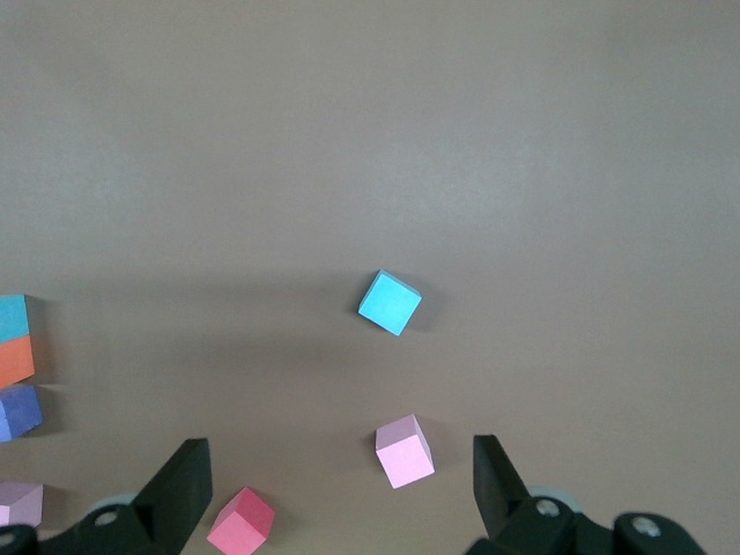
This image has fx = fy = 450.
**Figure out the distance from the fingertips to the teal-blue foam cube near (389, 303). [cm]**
40.7 cm from the fingertips.

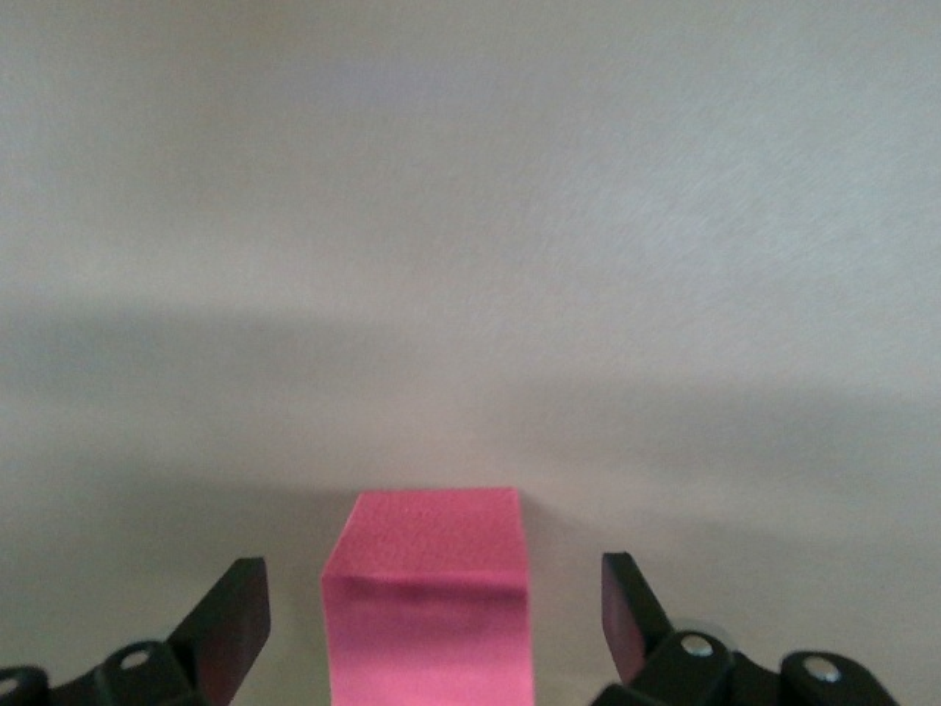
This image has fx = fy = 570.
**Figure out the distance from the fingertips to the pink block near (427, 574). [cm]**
0.8 cm from the fingertips.

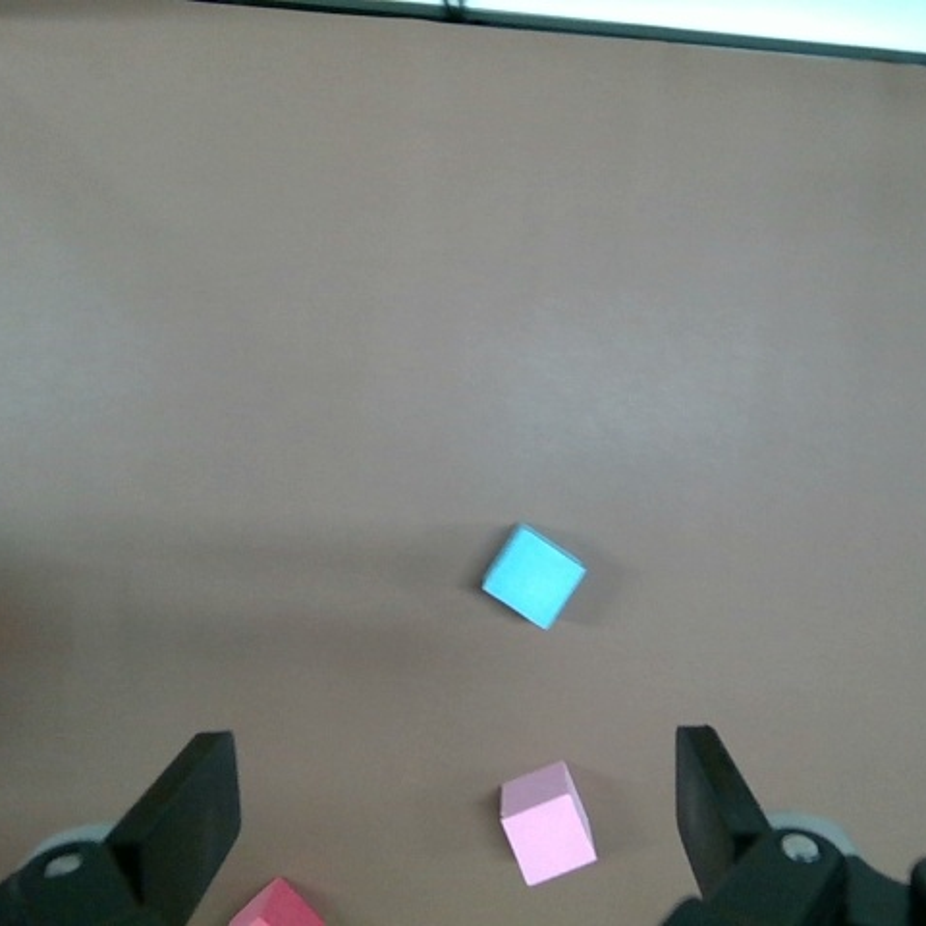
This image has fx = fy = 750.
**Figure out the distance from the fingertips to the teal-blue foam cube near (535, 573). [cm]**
43.5 cm from the fingertips.

